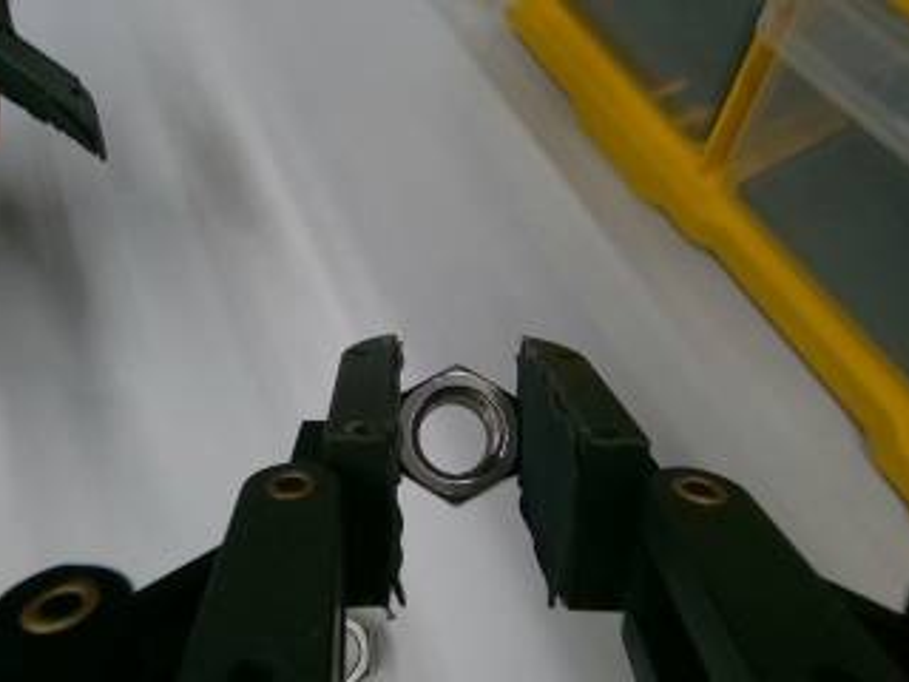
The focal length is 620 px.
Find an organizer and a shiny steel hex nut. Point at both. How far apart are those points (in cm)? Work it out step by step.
Organizer: at (796, 126), depth ≈ 17.9 cm
Shiny steel hex nut: at (458, 387), depth ≈ 9.8 cm
Gap across the image ≈ 12.8 cm
Depth gap = 17.9 − 9.8 = 8.1 cm
Distance = √(gap across the image² + depth gap²) = √(12.8² + 8.1²) = 15.1 cm
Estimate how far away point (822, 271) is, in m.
0.194
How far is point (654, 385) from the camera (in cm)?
21.6
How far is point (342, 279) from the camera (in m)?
0.252
